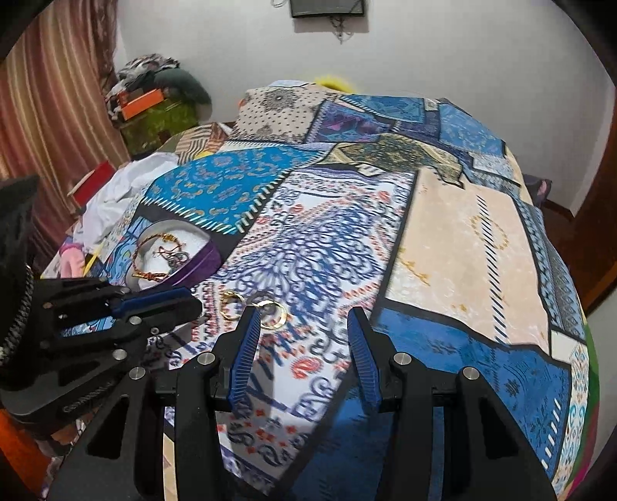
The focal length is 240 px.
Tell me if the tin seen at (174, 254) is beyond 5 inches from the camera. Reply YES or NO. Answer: YES
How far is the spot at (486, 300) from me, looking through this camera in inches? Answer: Around 5.7 inches
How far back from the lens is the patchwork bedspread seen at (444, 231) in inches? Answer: Around 7.6 inches
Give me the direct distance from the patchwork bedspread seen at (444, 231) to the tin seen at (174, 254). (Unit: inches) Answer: Around 10.4 inches
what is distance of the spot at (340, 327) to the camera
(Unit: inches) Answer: Around 5.4 inches
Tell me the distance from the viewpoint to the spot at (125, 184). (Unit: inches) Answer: Around 25.5 inches
